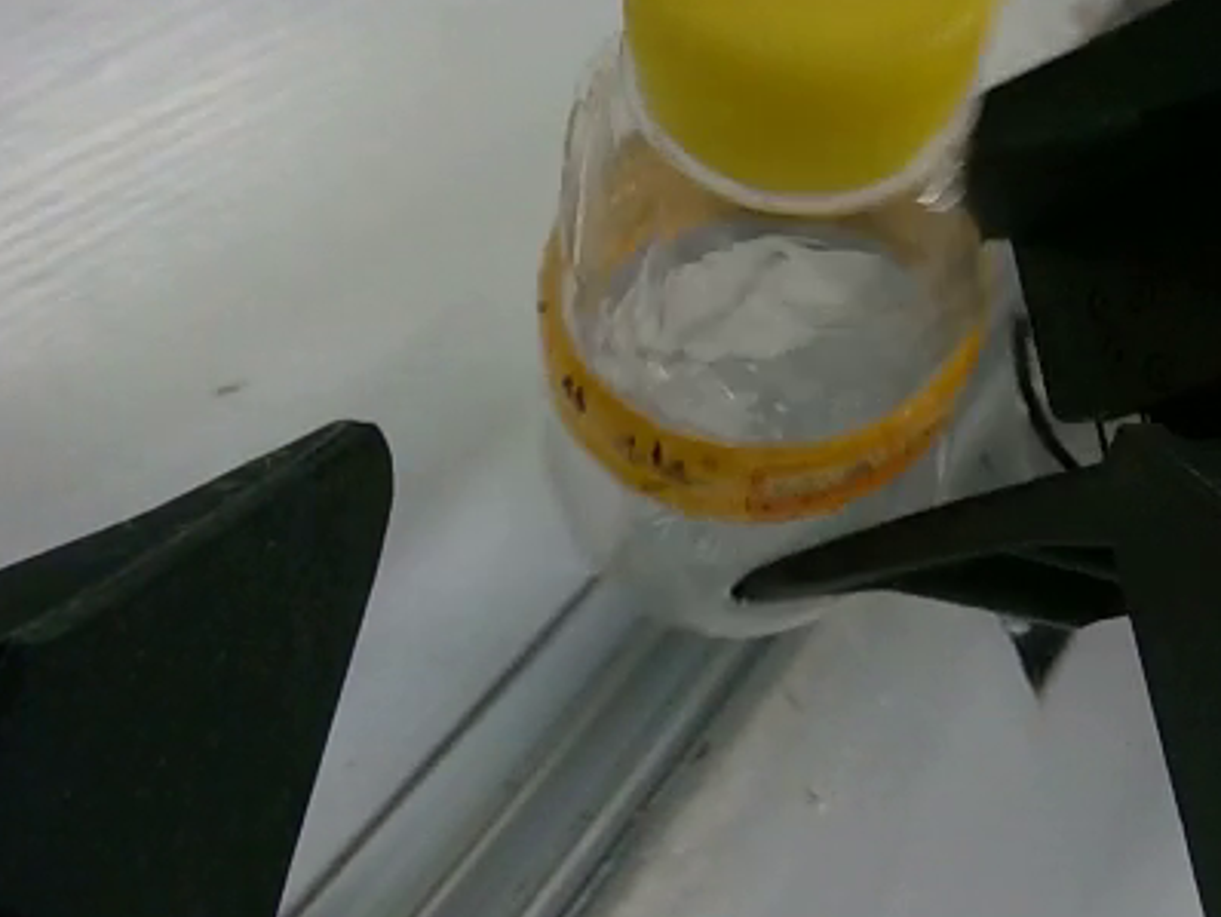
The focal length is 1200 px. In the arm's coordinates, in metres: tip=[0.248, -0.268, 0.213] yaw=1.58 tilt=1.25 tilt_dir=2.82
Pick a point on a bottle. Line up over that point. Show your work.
Bottle: pixel (765, 286)
Spot straight below the gripper: (185, 521)
Error right in the picture ~ 0.008 m
Error up in the picture ~ 0.024 m
Picture right, in the arm's axes = (cos(yaw), sin(yaw)) = (cos(1.58), sin(1.58)) = (-0.009, 1.000)
Picture up, in the arm's axes = (-sin(yaw), cos(yaw)) = (-1.000, -0.009)
Move = error right * picture right + error up * picture up = 0.008 * (-0.009, 1.000) + 0.024 * (-1.000, -0.009) = (-0.024, 0.008) m
New position = tip + move = (0.248, -0.268) + (-0.024, 0.008) = (0.224, -0.260) m
Distance to move = sqrt((-0.024)**2 + 0.008**2) = 0.025 m
Lined up to begin with (within 0.02 m)? 0.025 >= 0.02, so no
